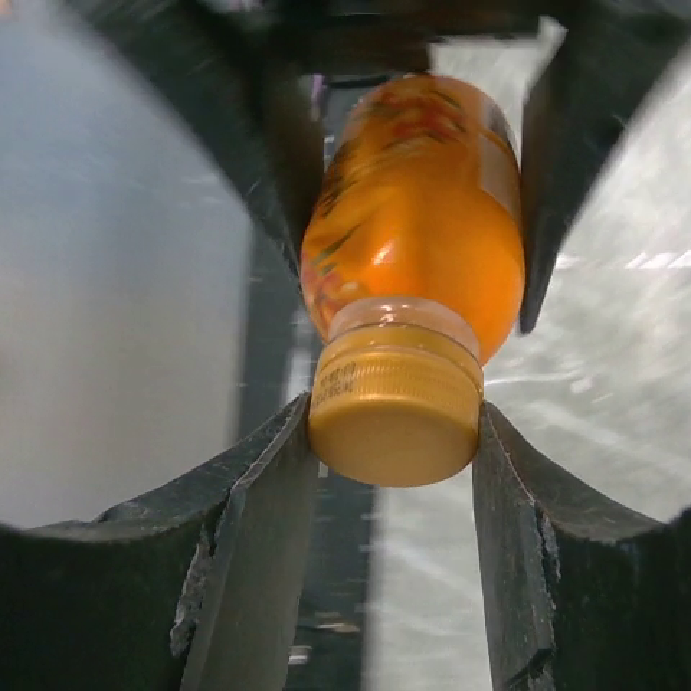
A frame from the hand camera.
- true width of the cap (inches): 1.5
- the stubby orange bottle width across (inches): 2.3
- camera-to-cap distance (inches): 4.6
